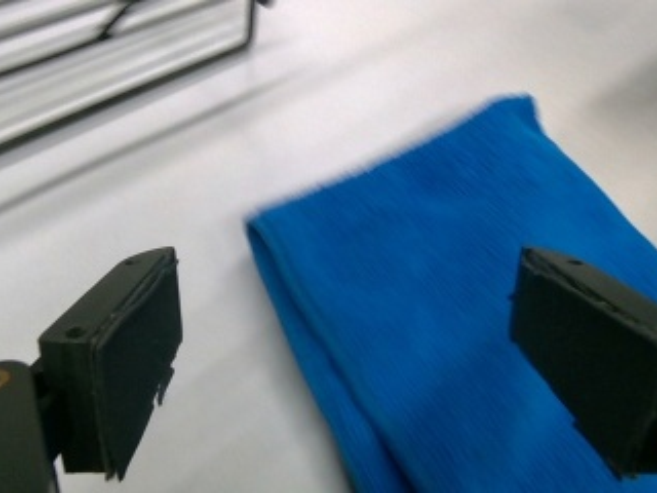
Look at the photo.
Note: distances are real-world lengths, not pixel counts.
**What distance separates the point at (x=631, y=169) from the point at (x=621, y=173)? Reply in plain English.**
~0.7 cm

**What distance separates the point at (x=389, y=251) from the point at (x=261, y=251)? Reply in plain English.**
~4.7 cm

**What distance separates the point at (x=245, y=95) from the point at (x=138, y=364)? Reply in plain English.**
~16.0 cm

